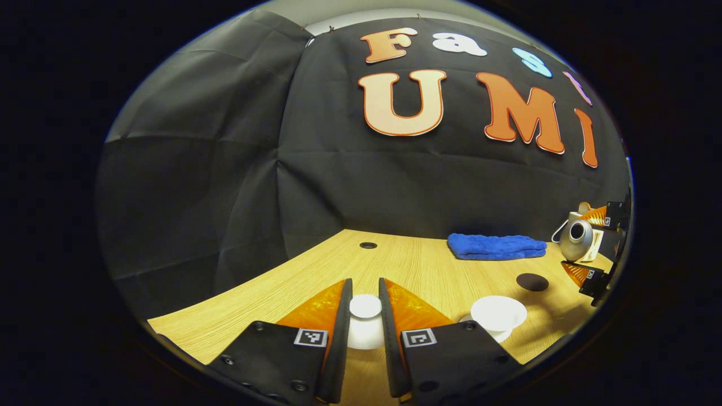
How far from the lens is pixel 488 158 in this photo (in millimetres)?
467

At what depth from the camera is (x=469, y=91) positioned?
1.361 ft

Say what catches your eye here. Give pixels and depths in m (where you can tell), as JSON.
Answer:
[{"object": "dark round coaster", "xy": [532, 282]}, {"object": "open white teacup", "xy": [499, 312]}, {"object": "silver water bottle", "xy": [575, 239]}, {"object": "table", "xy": [406, 265], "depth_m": 0.426}, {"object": "folded blue cloth", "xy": [496, 246], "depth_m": 0.432}, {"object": "white teacup lid", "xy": [365, 331], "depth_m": 0.079}]

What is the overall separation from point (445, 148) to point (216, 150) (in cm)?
70.1

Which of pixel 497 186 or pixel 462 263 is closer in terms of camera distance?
pixel 462 263

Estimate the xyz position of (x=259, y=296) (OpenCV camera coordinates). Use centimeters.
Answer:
(-16.7, 16.8, 22.7)

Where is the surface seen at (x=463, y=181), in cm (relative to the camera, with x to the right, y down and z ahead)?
(34.0, -9.2, 52.7)

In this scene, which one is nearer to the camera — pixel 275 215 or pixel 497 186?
pixel 497 186

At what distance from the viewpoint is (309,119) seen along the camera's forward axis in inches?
24.41

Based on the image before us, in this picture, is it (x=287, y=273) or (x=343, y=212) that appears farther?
(x=343, y=212)

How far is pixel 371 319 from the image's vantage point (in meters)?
0.09

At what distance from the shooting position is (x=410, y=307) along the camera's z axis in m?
0.10

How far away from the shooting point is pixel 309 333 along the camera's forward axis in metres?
0.06

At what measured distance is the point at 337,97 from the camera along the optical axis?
59.5cm

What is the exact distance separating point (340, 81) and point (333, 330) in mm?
825

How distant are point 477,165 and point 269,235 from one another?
792 millimetres

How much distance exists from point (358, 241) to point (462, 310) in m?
0.42

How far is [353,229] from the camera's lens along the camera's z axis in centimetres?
71.8
